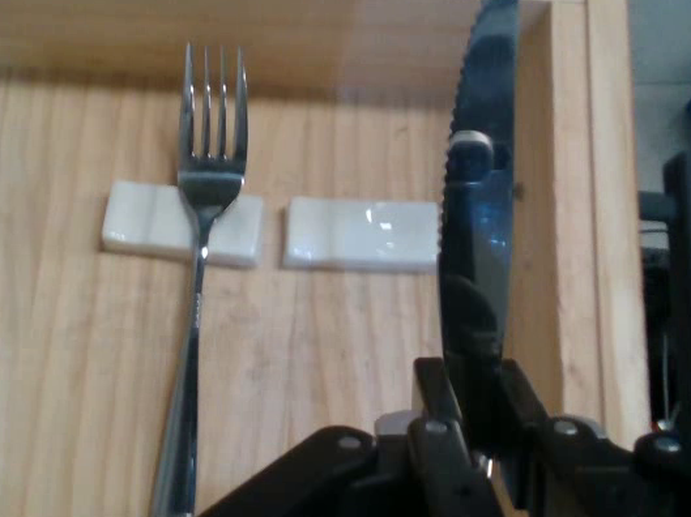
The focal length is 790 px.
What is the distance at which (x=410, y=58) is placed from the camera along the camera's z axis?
38.9 centimetres

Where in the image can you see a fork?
[210,191]

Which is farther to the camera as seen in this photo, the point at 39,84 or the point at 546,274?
the point at 39,84

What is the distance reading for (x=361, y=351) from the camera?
38.6 cm

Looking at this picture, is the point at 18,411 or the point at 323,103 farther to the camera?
the point at 323,103

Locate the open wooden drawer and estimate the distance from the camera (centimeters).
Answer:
(298, 28), 36.7 centimeters

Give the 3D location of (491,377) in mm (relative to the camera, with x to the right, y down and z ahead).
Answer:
(31, 26, 171)

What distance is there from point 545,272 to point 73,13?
0.238m

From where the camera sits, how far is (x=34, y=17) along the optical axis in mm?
365

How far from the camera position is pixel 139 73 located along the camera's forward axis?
1.355 ft

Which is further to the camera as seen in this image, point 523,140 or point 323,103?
point 323,103

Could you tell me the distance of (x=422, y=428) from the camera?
135 mm

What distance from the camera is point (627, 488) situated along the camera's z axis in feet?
0.371

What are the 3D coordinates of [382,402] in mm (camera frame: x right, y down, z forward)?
(18, 70, 379)

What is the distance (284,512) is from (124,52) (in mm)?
326

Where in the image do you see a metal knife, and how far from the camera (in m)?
(486, 210), 0.177 m

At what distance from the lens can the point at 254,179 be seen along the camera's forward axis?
406mm

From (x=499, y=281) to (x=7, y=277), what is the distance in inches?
11.20

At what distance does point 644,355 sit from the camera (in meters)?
0.307

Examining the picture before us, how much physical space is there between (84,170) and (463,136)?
274 millimetres
